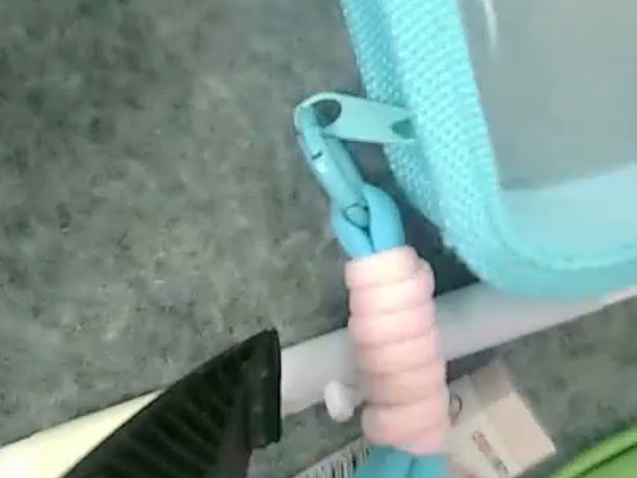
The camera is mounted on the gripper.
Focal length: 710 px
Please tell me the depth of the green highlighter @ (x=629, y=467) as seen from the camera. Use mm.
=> about 144 mm
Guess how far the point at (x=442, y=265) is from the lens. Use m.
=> about 0.138 m
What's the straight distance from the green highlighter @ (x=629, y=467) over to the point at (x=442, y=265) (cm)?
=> about 5.8 cm
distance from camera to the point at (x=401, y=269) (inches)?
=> about 4.8 in
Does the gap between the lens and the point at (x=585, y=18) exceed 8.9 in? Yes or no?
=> no
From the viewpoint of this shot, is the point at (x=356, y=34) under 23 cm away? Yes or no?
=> yes
